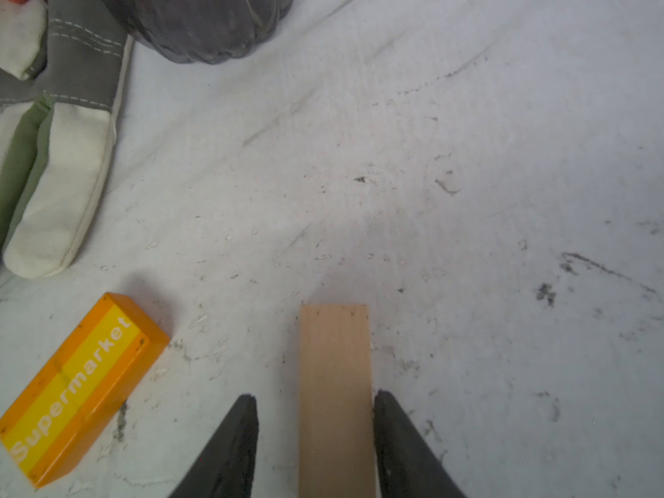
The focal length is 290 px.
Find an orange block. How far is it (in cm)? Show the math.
Pixel: (65, 407)
Edges: (46, 363), (111, 416)
Size in pixels = √((111 − 46)² + (416 − 363)²) = 84 px
Actual size ≈ 3.1 cm
Depth = focal length × actual size / size in pixels = 290 × 3.1 / 84 = 10.7 cm
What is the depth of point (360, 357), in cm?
9.7
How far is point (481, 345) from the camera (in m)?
0.111
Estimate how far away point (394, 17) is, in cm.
15.3
